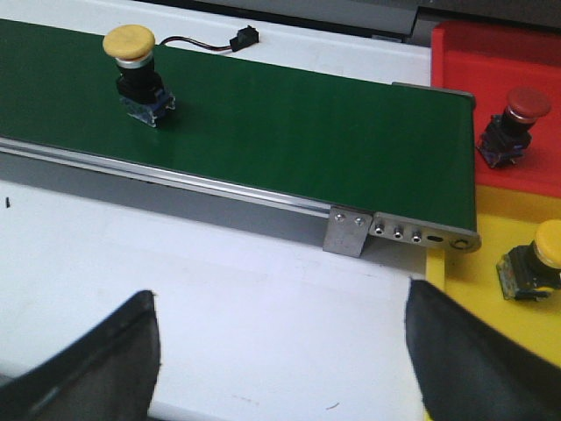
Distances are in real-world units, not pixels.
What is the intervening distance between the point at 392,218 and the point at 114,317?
259 mm

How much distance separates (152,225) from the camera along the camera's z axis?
1.326ft

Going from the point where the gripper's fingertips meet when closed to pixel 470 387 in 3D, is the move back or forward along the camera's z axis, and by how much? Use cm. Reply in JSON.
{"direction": "back", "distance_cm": 3.5}

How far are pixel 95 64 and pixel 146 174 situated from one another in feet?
0.465

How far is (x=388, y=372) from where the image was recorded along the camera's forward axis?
1.087 feet

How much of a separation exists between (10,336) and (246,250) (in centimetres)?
20.0

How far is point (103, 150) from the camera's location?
361mm

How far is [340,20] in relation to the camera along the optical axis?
56.7 cm

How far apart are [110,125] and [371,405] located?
31.0 centimetres

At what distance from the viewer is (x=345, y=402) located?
12.56 inches

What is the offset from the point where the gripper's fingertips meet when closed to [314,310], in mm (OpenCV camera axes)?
(25, 59, 241)

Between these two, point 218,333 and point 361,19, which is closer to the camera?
point 218,333

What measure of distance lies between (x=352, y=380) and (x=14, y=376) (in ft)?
0.840

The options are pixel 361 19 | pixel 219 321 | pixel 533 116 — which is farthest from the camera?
pixel 361 19

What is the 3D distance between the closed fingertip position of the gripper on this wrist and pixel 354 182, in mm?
240

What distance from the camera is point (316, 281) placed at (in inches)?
14.69

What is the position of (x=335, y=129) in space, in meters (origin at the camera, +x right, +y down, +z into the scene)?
(0.046, -0.063, 0.378)

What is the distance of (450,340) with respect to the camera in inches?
3.52

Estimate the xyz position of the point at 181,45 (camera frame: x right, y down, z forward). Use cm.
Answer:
(-13.1, -20.0, 55.2)

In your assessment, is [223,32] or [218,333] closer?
[218,333]

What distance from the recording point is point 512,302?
36.1 centimetres

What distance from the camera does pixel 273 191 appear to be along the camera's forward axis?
341 mm

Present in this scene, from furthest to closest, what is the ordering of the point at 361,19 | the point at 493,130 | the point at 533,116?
1. the point at 361,19
2. the point at 493,130
3. the point at 533,116

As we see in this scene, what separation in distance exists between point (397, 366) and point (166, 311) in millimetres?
190

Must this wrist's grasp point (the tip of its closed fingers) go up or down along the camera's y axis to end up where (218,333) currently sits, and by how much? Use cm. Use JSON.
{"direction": "down", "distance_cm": 7.5}

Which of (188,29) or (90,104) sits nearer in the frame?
(90,104)

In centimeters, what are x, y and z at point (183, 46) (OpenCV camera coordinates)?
(-12.7, -19.7, 55.0)
